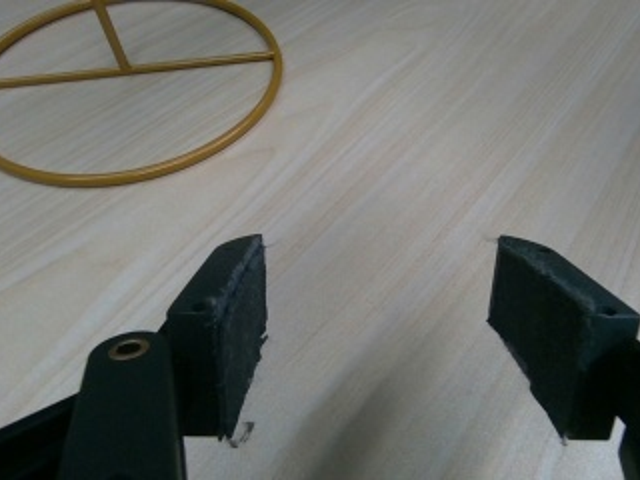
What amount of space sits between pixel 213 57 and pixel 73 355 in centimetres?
17.1

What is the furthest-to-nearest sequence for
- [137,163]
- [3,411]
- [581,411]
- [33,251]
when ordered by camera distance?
1. [137,163]
2. [33,251]
3. [3,411]
4. [581,411]

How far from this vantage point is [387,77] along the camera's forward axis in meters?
0.235

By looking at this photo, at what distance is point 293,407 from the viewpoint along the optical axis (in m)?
0.141

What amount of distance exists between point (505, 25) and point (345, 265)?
0.203 meters

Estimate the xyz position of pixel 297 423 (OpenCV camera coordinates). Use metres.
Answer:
(-0.007, 0.058, 0.138)

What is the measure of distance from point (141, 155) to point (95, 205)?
3.2 centimetres

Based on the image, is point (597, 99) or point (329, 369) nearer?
point (329, 369)

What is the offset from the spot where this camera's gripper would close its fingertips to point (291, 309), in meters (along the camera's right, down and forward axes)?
(-0.026, 0.018, 0.047)

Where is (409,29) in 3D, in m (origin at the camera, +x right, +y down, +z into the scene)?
(0.055, -0.129, 0.262)

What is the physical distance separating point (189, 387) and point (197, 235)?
0.114 metres

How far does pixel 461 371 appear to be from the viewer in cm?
14.6

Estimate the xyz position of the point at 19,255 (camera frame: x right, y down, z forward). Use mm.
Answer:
(-117, 6, 175)

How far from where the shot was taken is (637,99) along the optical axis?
225 millimetres

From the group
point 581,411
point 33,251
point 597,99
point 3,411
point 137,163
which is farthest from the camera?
point 597,99

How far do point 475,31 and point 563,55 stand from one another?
5.3cm

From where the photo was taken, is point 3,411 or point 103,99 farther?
point 103,99

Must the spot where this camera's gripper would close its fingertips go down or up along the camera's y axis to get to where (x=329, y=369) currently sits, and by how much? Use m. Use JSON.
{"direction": "down", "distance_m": 0.036}

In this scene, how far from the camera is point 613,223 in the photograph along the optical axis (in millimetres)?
180

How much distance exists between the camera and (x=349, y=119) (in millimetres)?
217

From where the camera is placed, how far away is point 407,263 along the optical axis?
0.559 feet

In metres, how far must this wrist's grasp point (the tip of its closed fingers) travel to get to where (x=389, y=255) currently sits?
0.061

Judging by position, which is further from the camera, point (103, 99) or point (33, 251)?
point (103, 99)

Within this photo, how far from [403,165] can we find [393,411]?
0.109 m

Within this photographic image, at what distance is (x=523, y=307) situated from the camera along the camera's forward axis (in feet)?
0.290

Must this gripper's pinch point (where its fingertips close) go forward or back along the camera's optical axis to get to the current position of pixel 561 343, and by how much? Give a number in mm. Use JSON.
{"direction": "back", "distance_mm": 37}

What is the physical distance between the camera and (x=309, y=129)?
0.213 meters
